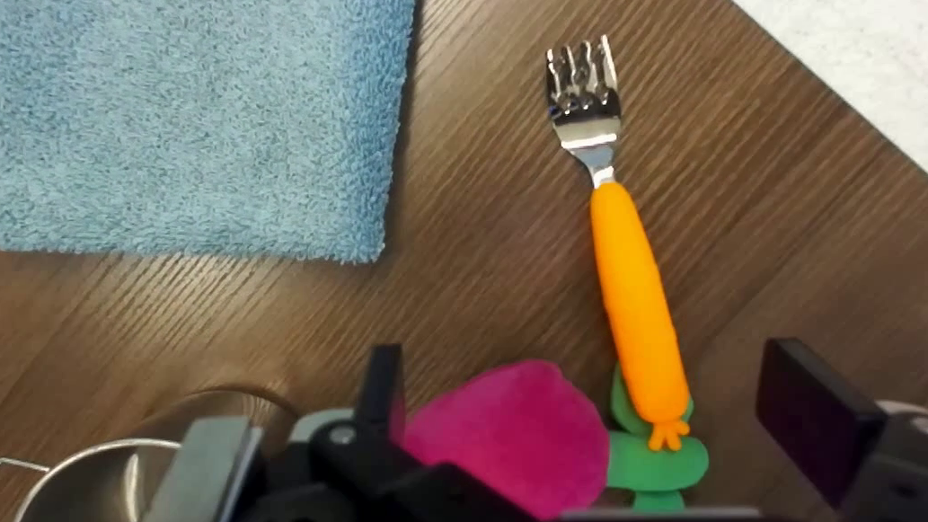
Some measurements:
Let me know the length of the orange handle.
At its longest, the orange handle measures roughly 9.7 centimetres.

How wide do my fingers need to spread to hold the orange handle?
The physical width of the orange handle comes out to 2.0 centimetres.

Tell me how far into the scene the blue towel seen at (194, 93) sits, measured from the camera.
In this image, the depth of the blue towel seen at (194, 93) is roughly 23.1 centimetres.

